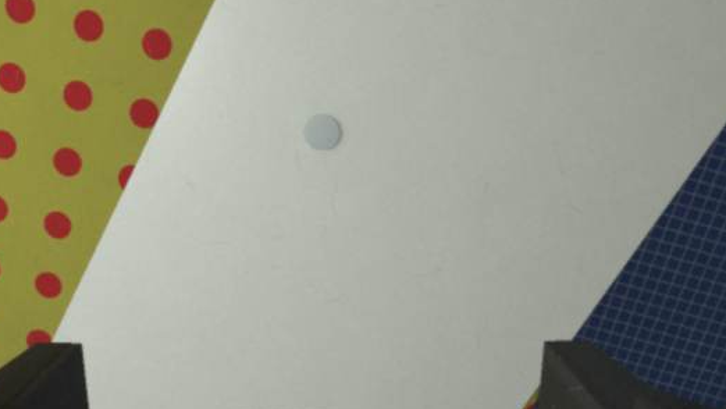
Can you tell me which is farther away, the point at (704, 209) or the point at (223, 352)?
point at (704, 209)
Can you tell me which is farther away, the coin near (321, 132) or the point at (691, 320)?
point at (691, 320)
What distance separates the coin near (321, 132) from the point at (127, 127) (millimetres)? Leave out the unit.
125
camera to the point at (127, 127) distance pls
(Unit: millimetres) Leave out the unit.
353
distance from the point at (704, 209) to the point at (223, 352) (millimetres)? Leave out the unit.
1219
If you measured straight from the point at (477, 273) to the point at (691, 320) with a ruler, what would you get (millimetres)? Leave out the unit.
1174
